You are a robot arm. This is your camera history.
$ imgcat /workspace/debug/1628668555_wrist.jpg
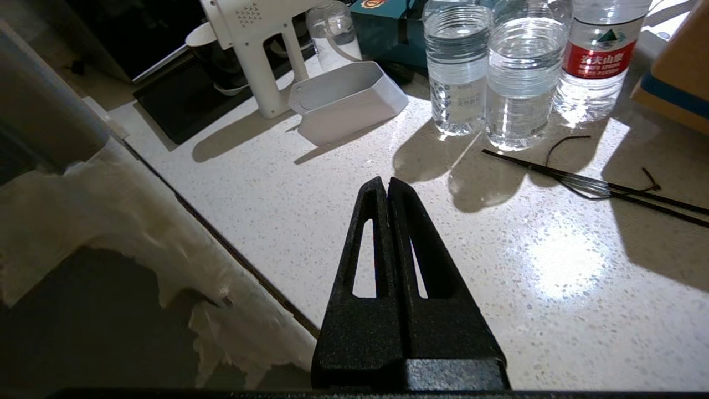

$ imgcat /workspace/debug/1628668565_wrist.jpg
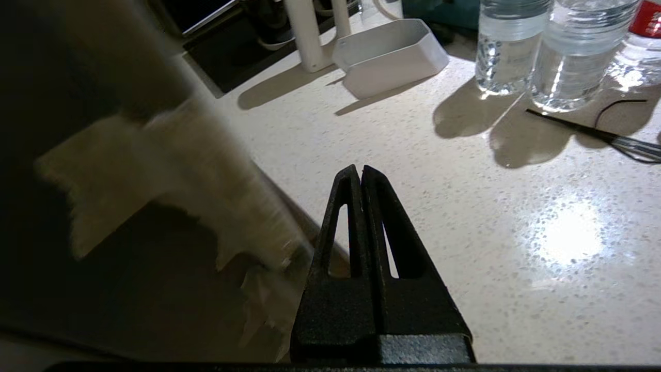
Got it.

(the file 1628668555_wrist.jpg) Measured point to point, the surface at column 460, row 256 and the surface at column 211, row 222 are three hundred six millimetres apart.
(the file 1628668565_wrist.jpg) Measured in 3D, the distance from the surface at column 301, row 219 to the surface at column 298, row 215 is nine millimetres.
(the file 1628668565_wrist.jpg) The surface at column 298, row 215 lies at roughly three hundred ninety millimetres from the camera.
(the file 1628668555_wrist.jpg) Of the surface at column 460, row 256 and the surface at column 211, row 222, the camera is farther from the surface at column 211, row 222.
